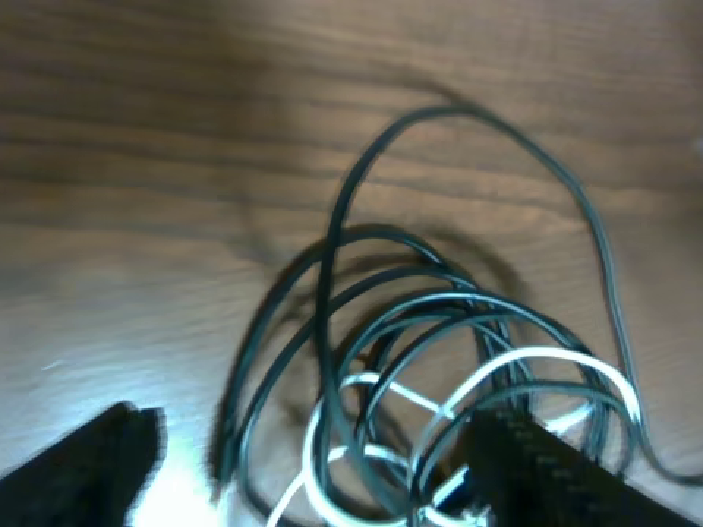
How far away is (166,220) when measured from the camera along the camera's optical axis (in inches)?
6.34

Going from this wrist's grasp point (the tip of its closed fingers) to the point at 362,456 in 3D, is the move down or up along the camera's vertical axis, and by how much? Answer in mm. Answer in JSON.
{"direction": "down", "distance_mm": 41}

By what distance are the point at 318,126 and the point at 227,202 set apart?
1.90 inches

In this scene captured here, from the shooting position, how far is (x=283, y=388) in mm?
187

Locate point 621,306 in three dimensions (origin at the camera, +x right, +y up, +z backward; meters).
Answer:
(0.158, -0.025, -0.292)

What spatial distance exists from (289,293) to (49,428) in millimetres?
93

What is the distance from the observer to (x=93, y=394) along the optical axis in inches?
5.99

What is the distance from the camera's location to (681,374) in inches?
12.88

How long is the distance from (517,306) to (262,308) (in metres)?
0.111

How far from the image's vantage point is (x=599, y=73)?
0.271 metres

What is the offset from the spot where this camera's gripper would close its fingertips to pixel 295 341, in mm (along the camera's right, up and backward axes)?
(-14, 3, -90)

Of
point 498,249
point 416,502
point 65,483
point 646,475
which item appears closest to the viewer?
point 65,483

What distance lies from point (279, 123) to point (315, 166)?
22 millimetres

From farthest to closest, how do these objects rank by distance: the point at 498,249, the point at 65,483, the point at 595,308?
the point at 595,308, the point at 498,249, the point at 65,483

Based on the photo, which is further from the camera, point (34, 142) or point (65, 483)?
point (34, 142)

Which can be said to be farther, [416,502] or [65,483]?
[416,502]

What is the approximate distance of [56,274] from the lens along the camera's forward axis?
0.476ft

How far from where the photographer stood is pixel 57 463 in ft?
0.208

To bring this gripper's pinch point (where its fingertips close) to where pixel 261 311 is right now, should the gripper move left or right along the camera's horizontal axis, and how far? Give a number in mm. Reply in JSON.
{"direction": "left", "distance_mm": 26}

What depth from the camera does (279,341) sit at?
0.606 ft

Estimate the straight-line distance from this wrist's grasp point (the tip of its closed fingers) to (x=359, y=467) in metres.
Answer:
0.101

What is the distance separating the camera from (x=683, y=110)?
1.023 feet

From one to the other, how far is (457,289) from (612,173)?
0.137 metres

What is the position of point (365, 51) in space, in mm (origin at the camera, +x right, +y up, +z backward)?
(5, 88, -197)

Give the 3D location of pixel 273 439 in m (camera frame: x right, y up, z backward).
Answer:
(-0.031, -0.070, -0.186)

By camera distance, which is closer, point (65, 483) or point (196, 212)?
point (65, 483)
